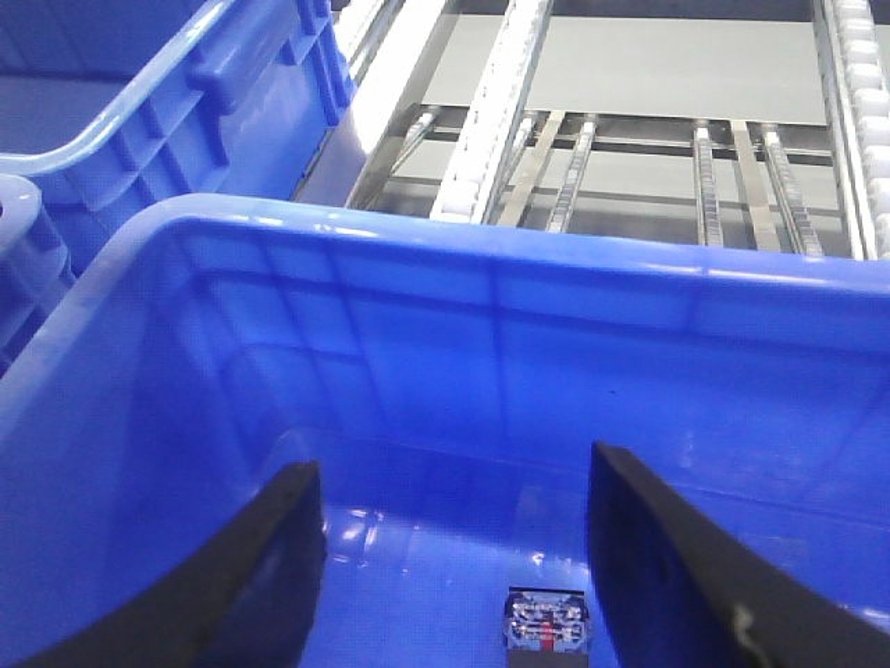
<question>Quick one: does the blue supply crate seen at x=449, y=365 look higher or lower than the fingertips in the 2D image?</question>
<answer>Higher</answer>
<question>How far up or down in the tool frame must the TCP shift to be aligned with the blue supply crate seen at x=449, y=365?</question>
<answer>53 millimeters down</answer>
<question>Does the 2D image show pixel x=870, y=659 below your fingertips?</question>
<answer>Yes</answer>
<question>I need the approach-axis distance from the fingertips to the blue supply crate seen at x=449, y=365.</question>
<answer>About 175 millimeters</answer>
